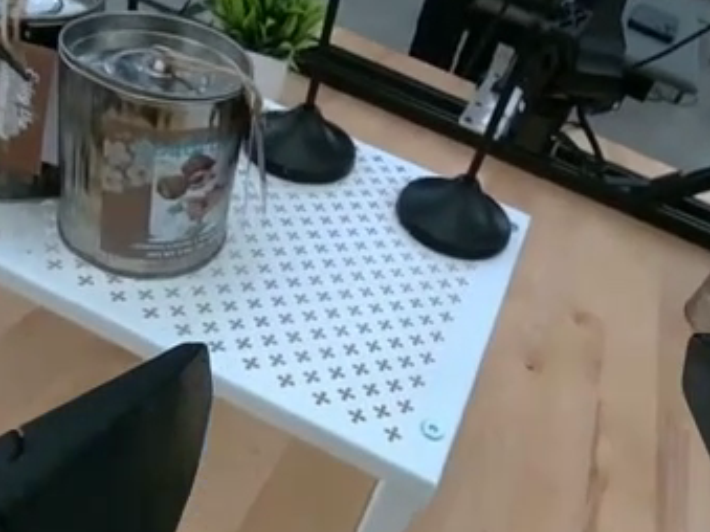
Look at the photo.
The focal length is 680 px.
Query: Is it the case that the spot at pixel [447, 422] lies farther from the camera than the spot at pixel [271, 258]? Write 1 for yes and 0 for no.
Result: 0
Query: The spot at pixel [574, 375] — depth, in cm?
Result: Depth: 52.9 centimetres.
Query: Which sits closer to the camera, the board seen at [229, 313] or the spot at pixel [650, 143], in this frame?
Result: That's the board seen at [229, 313].
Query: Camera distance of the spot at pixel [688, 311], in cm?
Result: The camera is 62.8 centimetres from the spot at pixel [688, 311].
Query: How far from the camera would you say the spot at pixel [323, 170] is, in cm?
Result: Close to 39.1 centimetres.
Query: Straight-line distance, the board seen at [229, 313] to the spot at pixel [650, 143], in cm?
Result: Looks like 288.9 centimetres.
